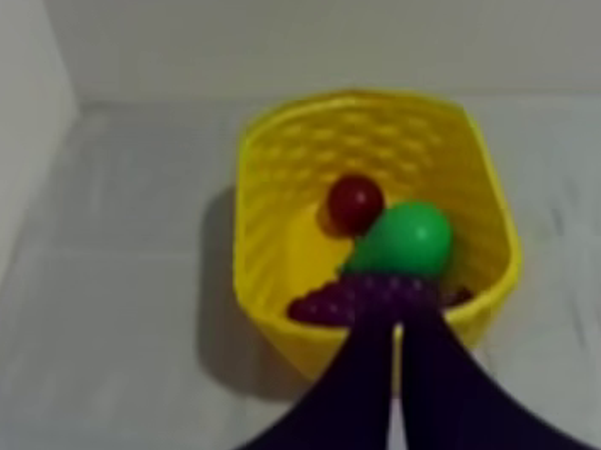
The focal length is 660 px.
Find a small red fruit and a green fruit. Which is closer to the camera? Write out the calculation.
Small red fruit: at (355, 201), depth ~ 54.5 cm
Green fruit: at (403, 247), depth ~ 49.1 cm
Depths: 49.1 < 54.5
Closer: green fruit
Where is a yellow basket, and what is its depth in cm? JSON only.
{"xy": [399, 138], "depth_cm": 57.0}
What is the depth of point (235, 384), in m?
0.465
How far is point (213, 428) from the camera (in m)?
0.436
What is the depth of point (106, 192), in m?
0.628
